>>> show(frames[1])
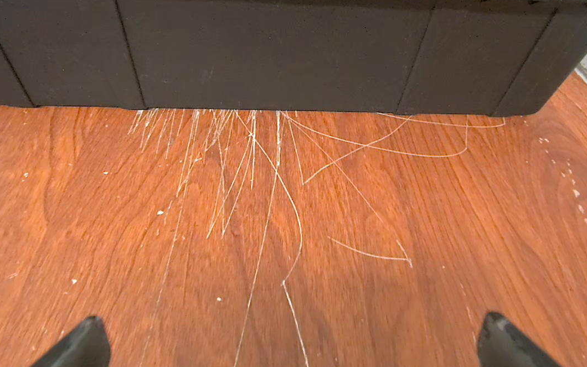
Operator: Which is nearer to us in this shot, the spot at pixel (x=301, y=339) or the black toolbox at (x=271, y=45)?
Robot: the spot at pixel (x=301, y=339)
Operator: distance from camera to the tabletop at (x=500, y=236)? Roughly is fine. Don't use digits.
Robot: twenty-one centimetres
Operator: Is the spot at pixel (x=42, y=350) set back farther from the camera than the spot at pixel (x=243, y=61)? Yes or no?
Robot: no
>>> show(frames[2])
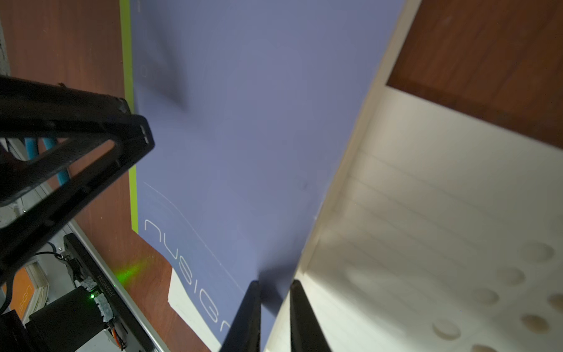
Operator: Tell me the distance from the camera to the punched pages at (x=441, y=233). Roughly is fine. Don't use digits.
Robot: seven centimetres
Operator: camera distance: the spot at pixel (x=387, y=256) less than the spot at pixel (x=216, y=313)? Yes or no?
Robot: yes
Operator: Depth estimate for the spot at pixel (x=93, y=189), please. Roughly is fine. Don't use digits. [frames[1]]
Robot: twenty-one centimetres
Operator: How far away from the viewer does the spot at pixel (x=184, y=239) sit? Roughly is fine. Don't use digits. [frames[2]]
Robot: fourteen centimetres
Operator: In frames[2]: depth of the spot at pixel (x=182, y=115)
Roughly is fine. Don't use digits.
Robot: eleven centimetres
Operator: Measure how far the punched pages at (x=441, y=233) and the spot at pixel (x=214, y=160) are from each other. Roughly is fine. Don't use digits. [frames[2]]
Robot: ten centimetres
